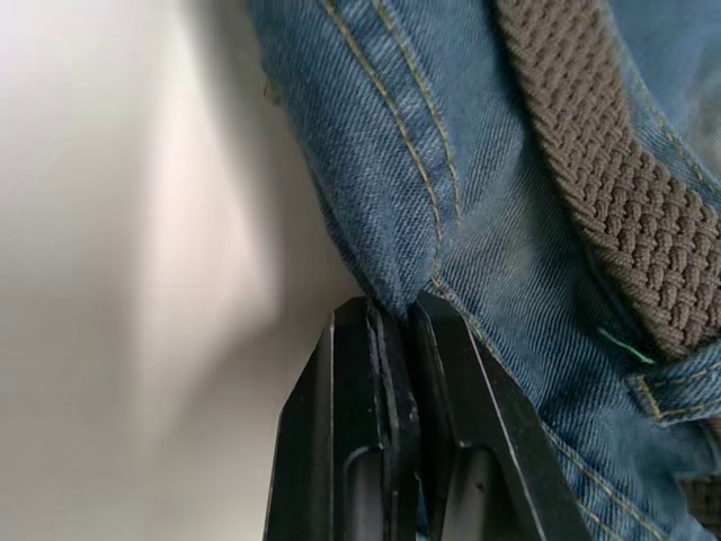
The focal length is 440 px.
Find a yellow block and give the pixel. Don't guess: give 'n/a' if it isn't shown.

n/a

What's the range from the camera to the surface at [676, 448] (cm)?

11

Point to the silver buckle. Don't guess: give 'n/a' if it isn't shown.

n/a

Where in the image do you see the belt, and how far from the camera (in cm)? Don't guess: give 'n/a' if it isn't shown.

[608, 213], 10 centimeters

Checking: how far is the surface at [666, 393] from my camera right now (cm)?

10

